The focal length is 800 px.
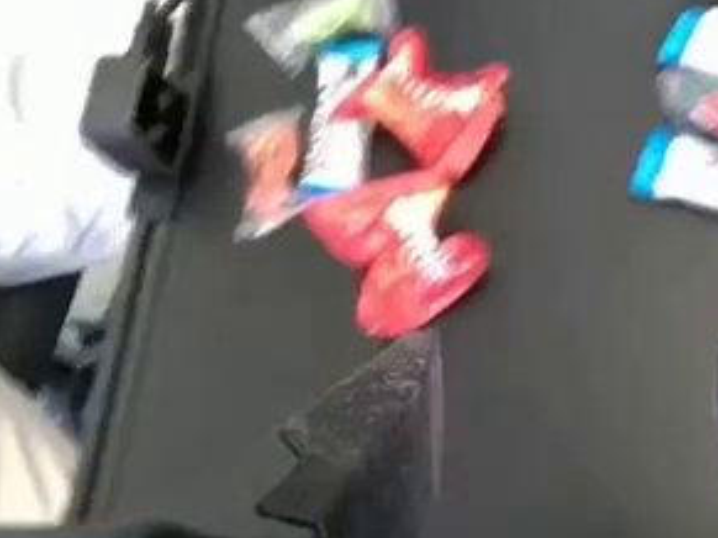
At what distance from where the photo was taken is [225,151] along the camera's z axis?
16.79 inches

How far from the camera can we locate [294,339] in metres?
0.38

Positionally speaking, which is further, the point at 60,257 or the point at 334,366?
the point at 60,257

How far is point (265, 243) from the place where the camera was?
405 millimetres

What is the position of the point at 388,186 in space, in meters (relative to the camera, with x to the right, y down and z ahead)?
(0.014, -0.037, 0.354)

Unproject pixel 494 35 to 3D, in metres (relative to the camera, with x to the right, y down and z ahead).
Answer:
(0.071, -0.122, 0.409)

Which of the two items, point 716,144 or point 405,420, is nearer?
point 405,420

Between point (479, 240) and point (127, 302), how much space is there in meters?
0.17

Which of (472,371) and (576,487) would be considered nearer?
(576,487)

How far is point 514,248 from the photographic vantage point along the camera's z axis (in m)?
0.37

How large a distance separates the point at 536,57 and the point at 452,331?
0.15m

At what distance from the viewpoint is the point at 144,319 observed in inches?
16.04

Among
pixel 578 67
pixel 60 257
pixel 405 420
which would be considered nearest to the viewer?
pixel 405 420

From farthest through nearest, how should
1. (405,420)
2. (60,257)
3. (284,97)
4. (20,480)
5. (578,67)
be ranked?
1. (60,257)
2. (20,480)
3. (284,97)
4. (578,67)
5. (405,420)

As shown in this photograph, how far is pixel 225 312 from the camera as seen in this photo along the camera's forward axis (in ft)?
1.31

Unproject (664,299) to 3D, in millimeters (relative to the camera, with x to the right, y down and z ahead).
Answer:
(137, 14, 342)

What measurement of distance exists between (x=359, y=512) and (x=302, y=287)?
1.070 ft

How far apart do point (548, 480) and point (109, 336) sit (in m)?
0.22

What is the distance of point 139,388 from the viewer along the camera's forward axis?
15.65 inches

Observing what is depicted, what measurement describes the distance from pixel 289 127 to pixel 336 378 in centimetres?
13.0

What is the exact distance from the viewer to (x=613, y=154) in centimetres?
37.1

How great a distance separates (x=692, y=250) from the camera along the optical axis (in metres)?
0.34

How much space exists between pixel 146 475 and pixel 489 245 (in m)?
0.18
